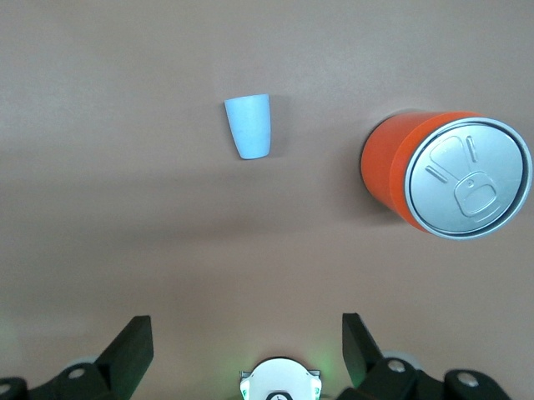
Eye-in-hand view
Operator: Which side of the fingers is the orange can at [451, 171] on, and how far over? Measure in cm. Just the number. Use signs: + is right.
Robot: +25.2
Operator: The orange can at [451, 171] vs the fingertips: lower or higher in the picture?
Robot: higher
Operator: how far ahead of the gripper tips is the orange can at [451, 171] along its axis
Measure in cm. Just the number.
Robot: 26.2
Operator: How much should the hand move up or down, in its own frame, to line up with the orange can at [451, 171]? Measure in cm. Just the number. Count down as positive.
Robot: -6.9
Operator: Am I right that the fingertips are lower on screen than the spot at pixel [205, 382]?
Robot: no
